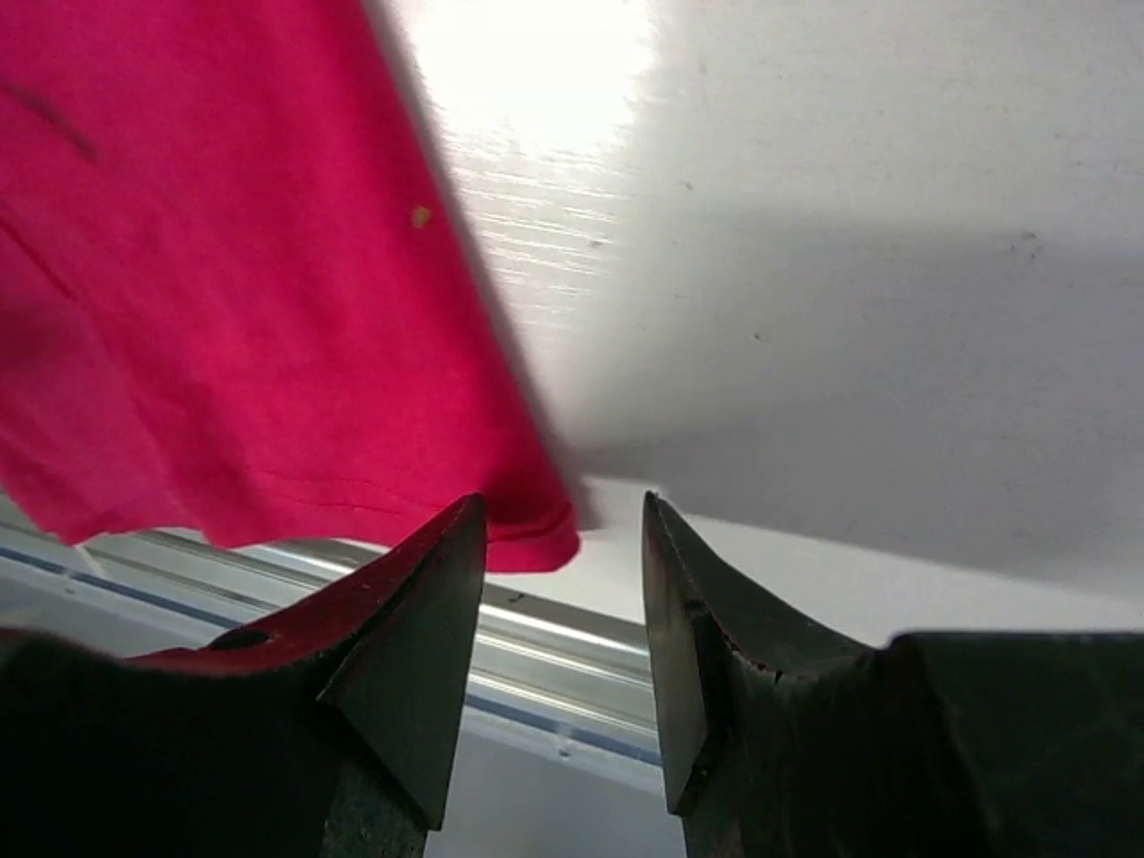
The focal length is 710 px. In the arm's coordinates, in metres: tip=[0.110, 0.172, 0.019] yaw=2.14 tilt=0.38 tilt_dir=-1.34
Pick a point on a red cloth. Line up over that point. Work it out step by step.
Red cloth: pixel (247, 349)
Going straight down, the gripper lands at: (581, 476)
Offset right in the picture ≈ -0.080 m
Offset up in the picture ≈ 0.019 m
Picture right, in the arm's axes = (cos(yaw), sin(yaw)) = (cos(2.14), sin(2.14)) = (-0.539, 0.842)
Picture up, in the arm's axes = (-sin(yaw), cos(yaw)) = (-0.842, -0.539)
Move = offset right × picture right + offset up × picture up = -0.080 × (-0.539, 0.842) + 0.019 × (-0.842, -0.539) = (0.027, -0.078) m
Goal = tip + move = (0.110, 0.172) + (0.027, -0.078) = (0.137, 0.094) m
Distance to move = √(0.027² + (-0.078)²) = 0.083 m
Already lined up (within 0.02 m)? 0.083 ≥ 0.02, so no
